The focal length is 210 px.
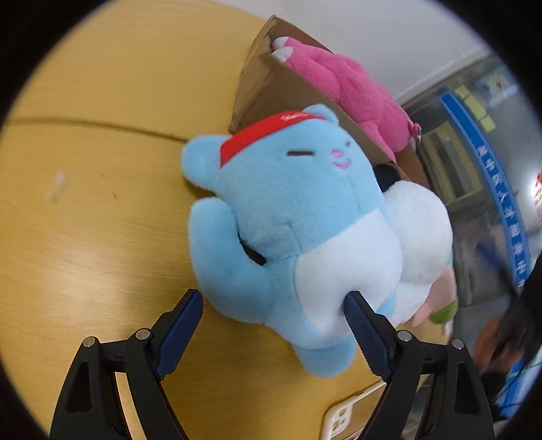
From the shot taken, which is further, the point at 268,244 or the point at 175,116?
the point at 175,116

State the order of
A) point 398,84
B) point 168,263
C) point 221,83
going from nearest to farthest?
1. point 168,263
2. point 221,83
3. point 398,84

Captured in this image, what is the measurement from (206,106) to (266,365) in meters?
0.280

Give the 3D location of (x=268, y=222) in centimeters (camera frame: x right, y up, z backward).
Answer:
(-0.2, 0.6, -11.8)

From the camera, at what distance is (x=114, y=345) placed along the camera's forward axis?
0.062 metres

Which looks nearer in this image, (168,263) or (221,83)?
(168,263)

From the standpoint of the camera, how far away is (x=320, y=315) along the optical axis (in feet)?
0.384

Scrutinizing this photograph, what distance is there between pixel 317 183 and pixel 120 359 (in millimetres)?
132

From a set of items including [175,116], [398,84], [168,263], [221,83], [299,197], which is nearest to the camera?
[299,197]

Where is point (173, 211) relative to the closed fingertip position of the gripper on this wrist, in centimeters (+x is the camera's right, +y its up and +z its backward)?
(-8.1, 5.3, -2.5)

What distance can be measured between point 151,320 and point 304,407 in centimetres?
17.6

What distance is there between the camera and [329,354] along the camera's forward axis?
130mm

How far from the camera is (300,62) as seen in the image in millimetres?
255

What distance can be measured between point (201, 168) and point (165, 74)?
0.184 m

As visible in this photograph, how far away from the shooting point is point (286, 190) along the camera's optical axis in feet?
0.380

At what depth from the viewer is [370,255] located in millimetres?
114

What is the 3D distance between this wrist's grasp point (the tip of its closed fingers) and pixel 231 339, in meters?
0.064

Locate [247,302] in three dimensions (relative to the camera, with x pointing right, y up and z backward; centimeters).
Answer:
(-1.5, -4.2, -12.2)

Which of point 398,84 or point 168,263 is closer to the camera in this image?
point 168,263

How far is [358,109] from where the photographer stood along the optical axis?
0.303 meters

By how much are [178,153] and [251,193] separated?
0.104 metres

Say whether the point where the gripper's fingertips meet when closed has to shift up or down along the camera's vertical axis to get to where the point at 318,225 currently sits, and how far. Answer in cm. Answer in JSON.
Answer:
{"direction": "up", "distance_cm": 3.9}

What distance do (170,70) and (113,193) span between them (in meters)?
0.194

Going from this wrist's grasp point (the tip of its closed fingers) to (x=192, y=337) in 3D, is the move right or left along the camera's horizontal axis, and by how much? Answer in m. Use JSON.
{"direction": "left", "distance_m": 0.059}

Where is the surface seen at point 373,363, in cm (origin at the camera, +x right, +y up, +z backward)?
(4.3, -5.6, -6.9)

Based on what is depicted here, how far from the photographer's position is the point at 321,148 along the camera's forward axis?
0.381 ft

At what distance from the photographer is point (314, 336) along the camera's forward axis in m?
0.120
